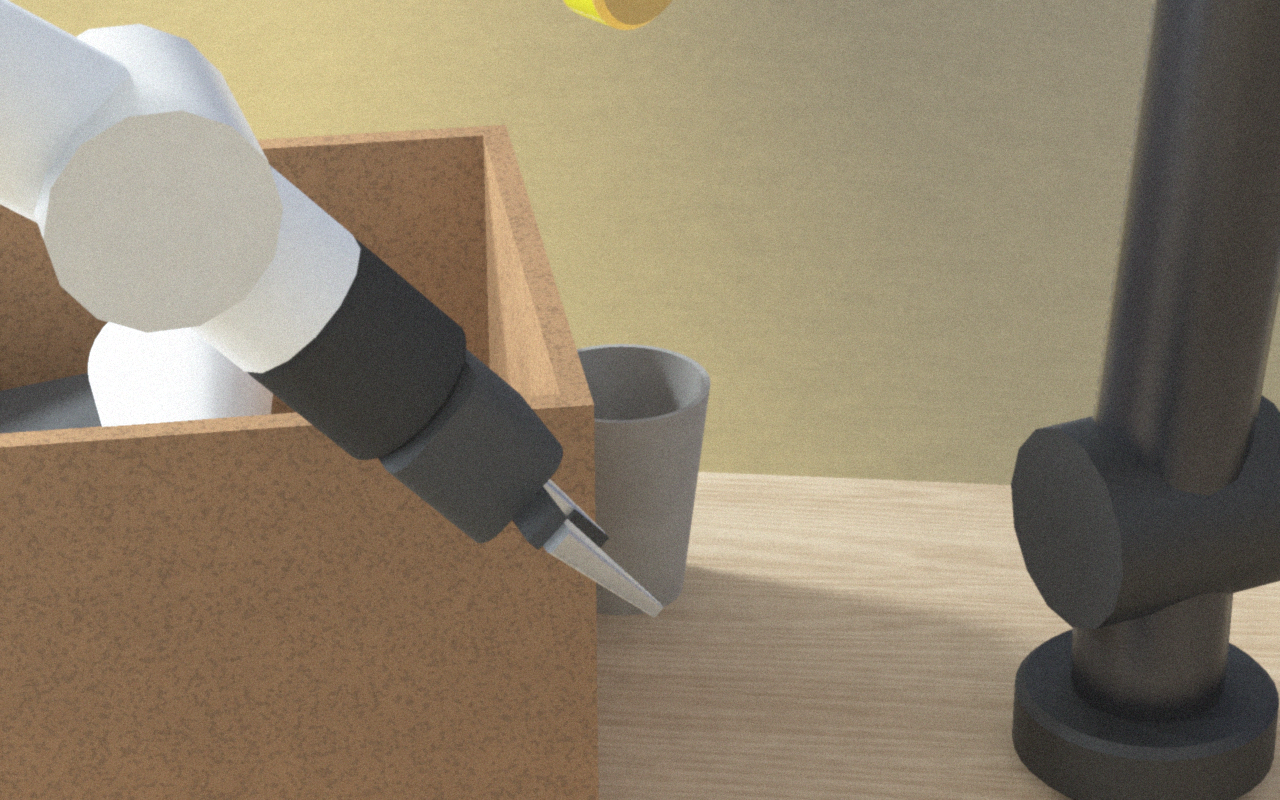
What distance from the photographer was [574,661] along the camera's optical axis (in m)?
1.343

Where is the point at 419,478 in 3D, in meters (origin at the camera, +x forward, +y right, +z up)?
(1.100, -0.073, -0.026)

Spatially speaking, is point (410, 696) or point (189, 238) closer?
point (189, 238)

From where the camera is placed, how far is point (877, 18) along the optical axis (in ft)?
14.094

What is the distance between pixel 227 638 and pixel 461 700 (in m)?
0.100

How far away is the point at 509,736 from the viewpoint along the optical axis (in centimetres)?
135.5

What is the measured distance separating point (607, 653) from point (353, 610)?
0.257m

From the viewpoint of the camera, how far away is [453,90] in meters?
4.069

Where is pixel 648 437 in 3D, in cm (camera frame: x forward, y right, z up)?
(153.0, 0.4, -1.7)

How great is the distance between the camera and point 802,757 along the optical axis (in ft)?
4.825

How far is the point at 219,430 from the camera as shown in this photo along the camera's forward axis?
1.275 meters

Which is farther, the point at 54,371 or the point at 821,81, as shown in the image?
the point at 821,81

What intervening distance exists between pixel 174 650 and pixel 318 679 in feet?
0.195

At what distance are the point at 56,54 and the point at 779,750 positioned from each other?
57.7 centimetres

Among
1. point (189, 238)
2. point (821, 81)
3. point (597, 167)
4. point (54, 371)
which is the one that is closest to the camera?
point (189, 238)

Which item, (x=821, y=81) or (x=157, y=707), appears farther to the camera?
(x=821, y=81)

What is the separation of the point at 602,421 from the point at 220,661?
272 millimetres

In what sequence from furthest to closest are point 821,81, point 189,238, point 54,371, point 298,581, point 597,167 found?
point 821,81 → point 597,167 → point 54,371 → point 298,581 → point 189,238

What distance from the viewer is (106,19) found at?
4.304 meters

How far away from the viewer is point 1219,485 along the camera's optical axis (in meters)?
1.381

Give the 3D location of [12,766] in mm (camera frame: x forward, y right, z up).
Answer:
(1325, -252, -147)

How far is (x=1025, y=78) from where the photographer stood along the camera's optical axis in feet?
13.447

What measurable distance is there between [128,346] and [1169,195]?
431mm
